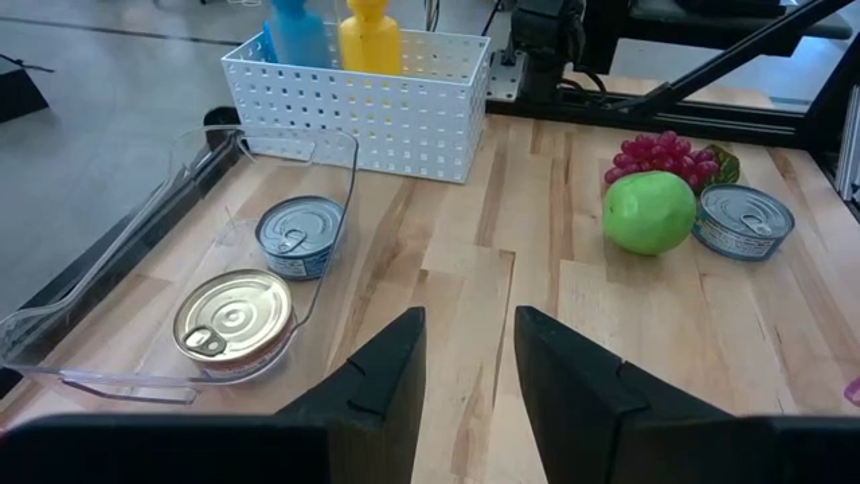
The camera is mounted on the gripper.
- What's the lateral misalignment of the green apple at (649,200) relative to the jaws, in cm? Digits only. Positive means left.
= -18
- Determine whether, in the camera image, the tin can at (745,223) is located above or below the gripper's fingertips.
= above
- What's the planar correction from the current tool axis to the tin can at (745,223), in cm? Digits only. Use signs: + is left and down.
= -30, 7
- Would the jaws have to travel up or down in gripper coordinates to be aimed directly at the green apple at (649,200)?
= down
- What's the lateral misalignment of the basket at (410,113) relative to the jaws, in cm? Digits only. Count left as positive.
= 4
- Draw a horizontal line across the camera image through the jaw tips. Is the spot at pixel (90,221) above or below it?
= above
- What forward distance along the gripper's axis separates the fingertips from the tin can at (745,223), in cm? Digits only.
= 31
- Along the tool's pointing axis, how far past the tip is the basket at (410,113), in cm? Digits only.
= 39
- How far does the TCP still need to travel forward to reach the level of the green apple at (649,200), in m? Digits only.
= 0.29
